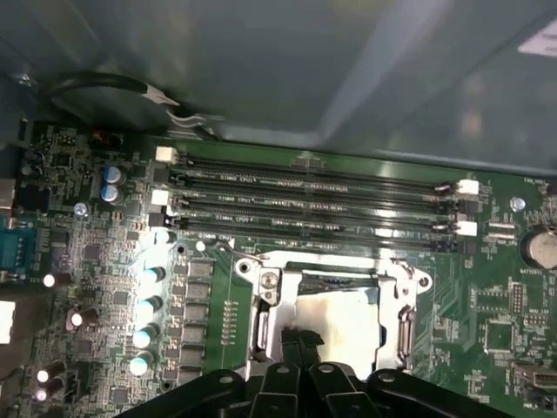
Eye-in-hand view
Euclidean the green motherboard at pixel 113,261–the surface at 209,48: 11.5 cm
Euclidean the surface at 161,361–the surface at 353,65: 15.5 cm
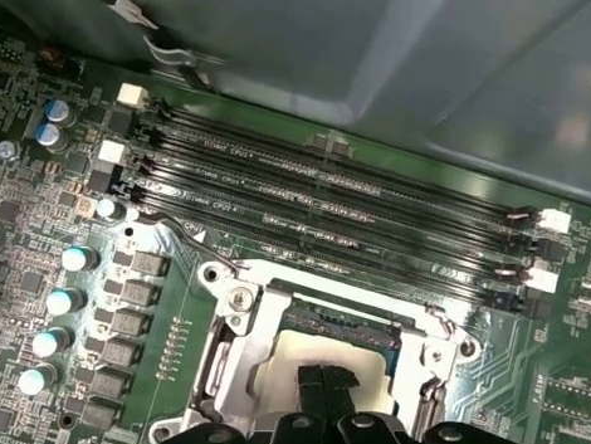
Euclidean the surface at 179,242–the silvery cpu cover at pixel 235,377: 5.0 cm
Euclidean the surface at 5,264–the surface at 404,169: 14.4 cm
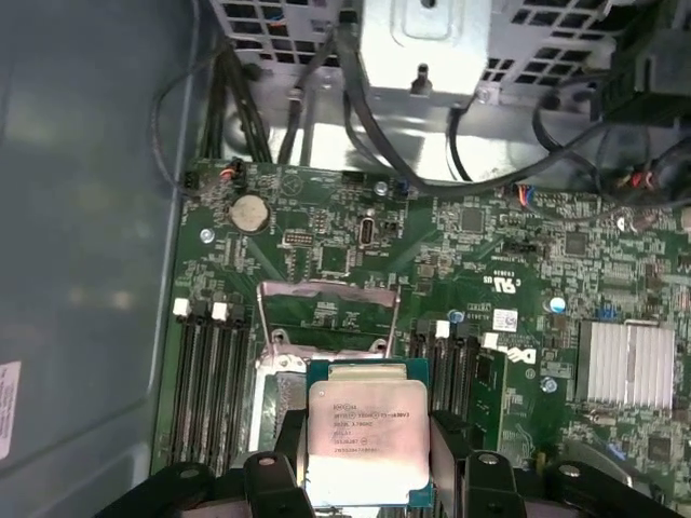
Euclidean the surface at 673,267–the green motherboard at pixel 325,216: 19.4 cm
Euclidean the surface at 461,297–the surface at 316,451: 12.2 cm
